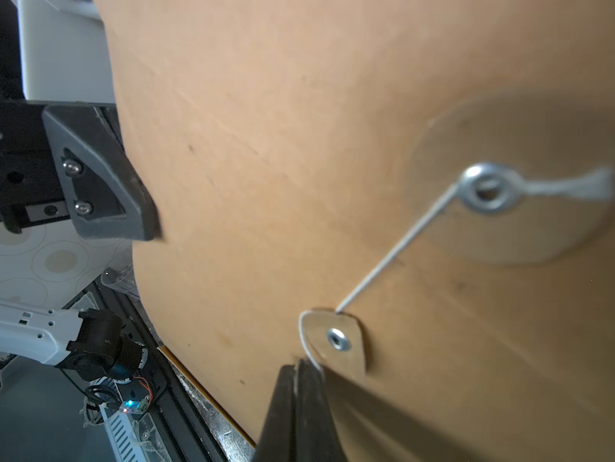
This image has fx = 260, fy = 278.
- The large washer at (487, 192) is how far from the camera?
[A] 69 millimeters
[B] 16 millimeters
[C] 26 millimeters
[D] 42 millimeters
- D
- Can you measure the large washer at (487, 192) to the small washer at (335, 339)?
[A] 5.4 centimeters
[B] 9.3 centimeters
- A
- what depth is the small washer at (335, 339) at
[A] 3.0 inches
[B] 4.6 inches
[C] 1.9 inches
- A
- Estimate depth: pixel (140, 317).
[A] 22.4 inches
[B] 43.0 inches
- A
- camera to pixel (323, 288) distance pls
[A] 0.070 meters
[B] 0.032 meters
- A
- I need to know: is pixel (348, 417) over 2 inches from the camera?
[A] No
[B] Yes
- B
